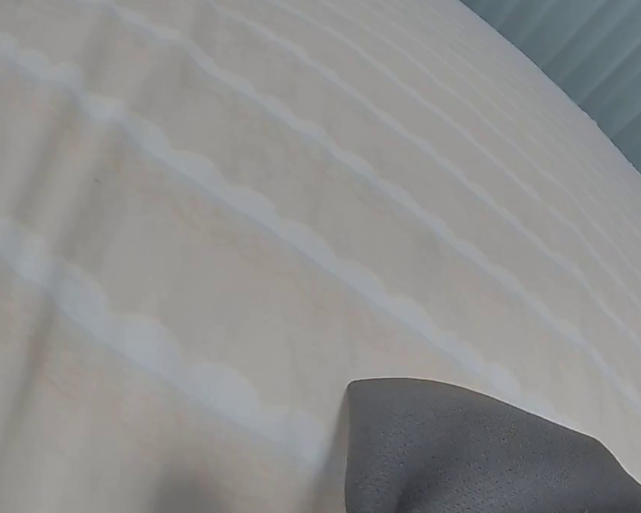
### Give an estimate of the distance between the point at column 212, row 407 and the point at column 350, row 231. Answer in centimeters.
~10.7 centimeters

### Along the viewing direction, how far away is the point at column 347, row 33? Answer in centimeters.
~36.0 centimeters

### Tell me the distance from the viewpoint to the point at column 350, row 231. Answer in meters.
~0.190 meters

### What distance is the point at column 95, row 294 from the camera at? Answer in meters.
~0.120 meters

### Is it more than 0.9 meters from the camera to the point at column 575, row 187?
no

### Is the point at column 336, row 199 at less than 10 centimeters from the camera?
no

